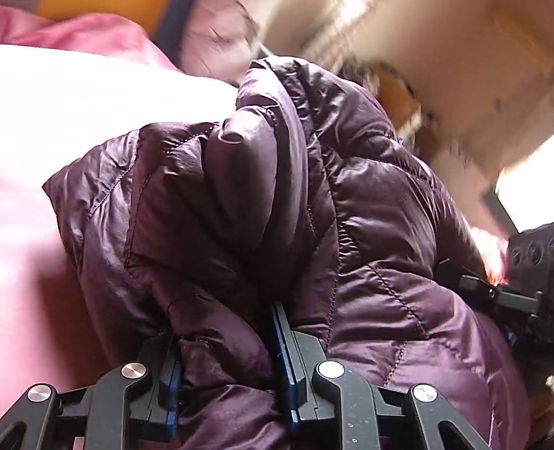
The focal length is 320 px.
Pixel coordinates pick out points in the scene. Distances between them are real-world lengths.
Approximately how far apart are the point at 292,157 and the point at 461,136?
3457 mm

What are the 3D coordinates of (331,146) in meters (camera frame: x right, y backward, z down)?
(0.025, -0.137, -0.035)

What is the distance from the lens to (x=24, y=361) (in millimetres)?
91

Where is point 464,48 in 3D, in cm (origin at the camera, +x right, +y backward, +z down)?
(188.3, -225.6, -168.4)

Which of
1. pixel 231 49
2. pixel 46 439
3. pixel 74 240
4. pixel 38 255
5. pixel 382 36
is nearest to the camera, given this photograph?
pixel 46 439

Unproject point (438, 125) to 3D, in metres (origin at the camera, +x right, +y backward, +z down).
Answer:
(1.776, -2.943, -1.066)

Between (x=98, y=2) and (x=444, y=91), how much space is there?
10.667ft

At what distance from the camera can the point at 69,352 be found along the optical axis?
0.361ft

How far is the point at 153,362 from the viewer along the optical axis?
2.91 inches

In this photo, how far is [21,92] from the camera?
184 mm

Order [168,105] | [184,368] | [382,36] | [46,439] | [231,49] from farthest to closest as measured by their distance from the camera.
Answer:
[382,36]
[231,49]
[168,105]
[184,368]
[46,439]

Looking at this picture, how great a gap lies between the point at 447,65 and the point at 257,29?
2.630 meters

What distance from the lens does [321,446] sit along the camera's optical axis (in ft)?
0.220

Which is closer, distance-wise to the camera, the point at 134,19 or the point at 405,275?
the point at 405,275

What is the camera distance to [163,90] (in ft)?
1.089

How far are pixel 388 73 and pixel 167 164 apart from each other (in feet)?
8.716

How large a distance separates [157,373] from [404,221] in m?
0.113

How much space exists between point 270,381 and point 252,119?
81 mm

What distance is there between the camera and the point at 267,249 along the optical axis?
0.102 m

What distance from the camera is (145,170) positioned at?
0.084m

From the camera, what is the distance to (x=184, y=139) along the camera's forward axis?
87mm

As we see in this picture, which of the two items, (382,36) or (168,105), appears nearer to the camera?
(168,105)
